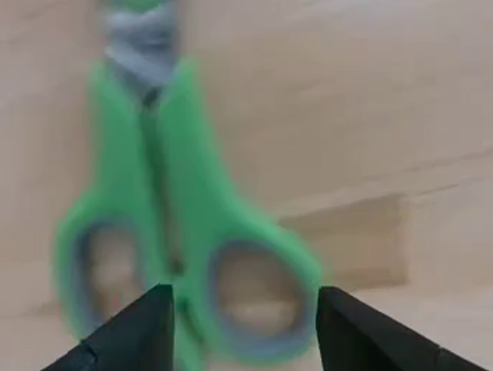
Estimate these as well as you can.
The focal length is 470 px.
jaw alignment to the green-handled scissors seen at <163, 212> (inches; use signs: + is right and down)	[-0.9, -0.6]
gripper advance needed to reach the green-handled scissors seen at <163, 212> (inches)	1.0
